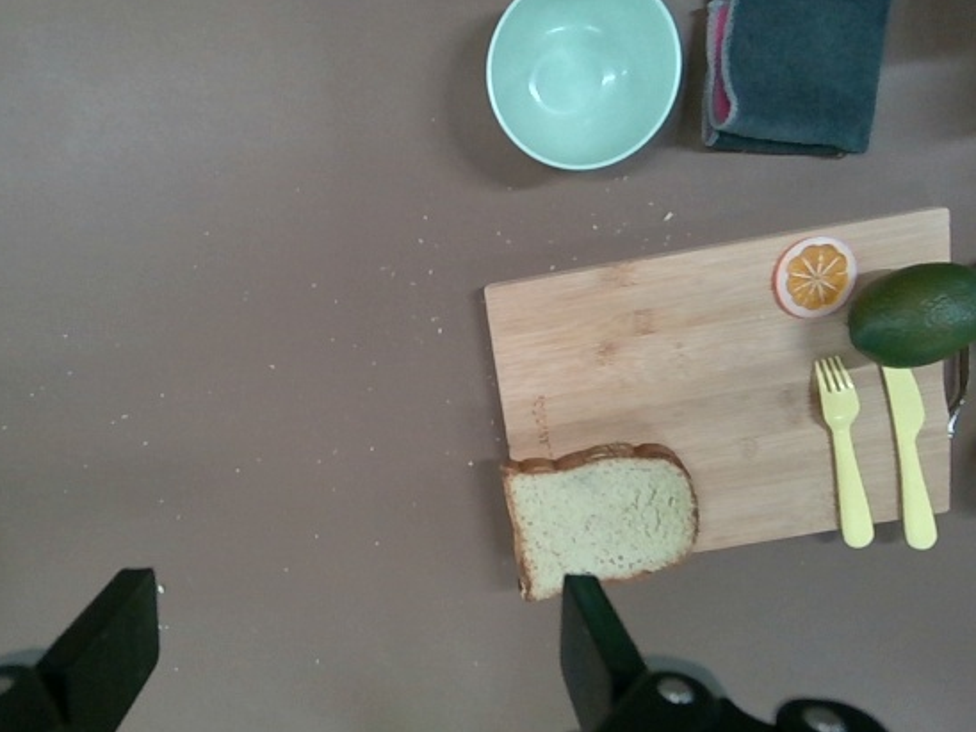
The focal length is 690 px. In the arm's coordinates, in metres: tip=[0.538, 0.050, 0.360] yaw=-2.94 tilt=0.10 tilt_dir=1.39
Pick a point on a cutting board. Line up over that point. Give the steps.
Cutting board: pixel (674, 349)
Going straight down, the gripper lands at: (408, 319)
Gap right in the picture ~ 0.195 m
Gap up in the picture ~ -0.023 m
Picture right, in the arm's axes = (cos(yaw), sin(yaw)) = (cos(-2.94), sin(-2.94)) = (-0.980, -0.200)
Picture up, in the arm's axes = (-sin(yaw), cos(yaw)) = (0.200, -0.980)
Move = gap right * picture right + gap up * picture up = 0.195 * (-0.980, -0.200) + (-0.023) * (0.200, -0.980) = (-0.196, -0.016) m
New position = tip + move = (0.538, 0.050) + (-0.196, -0.016) = (0.342, 0.034) m
Distance to move = sqrt((-0.196)**2 + (-0.016)**2) = 0.197 m
Already lined up (within 0.02 m)? 0.197 >= 0.02, so no
